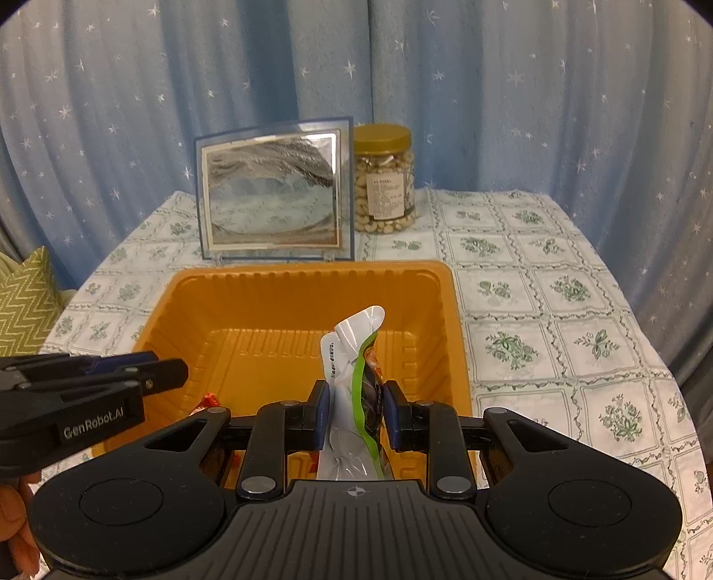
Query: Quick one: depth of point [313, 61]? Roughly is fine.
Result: approximately 42 centimeters
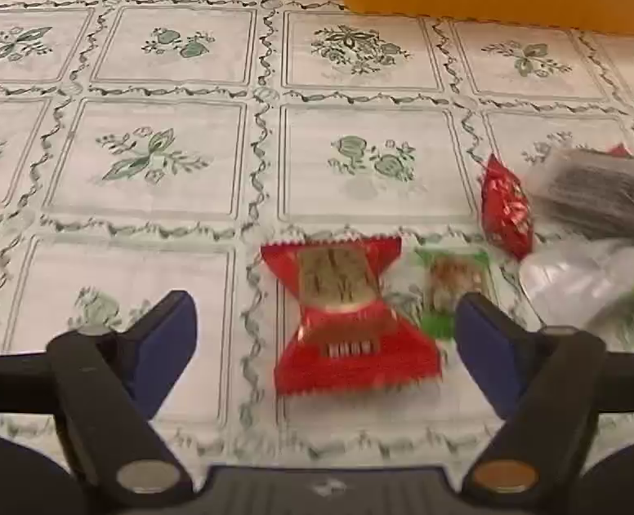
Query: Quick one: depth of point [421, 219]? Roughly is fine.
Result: approximately 25 centimeters
